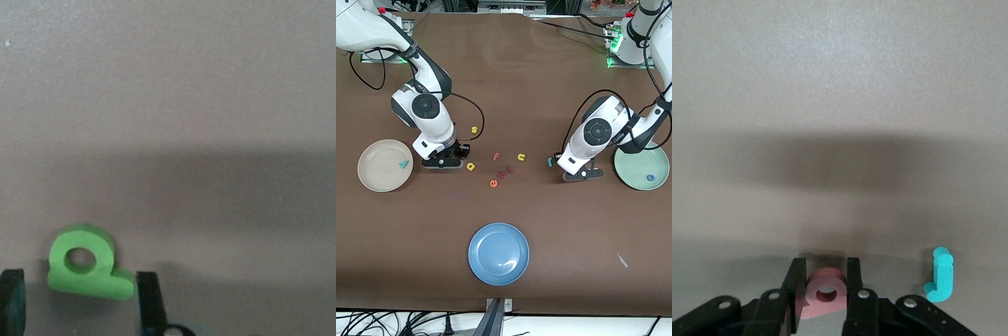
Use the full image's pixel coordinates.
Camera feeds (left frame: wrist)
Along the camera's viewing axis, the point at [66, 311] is 18.0 cm out.
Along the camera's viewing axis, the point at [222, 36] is 16.6 cm out.
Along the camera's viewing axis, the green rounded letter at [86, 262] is 17.7 cm out.
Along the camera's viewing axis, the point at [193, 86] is 16.8 cm out.
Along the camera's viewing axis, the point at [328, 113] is 17.4 cm out.
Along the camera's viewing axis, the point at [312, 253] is 18.2 cm out.
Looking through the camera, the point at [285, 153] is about 17.5 cm away.
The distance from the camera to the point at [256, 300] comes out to 18.4 cm.
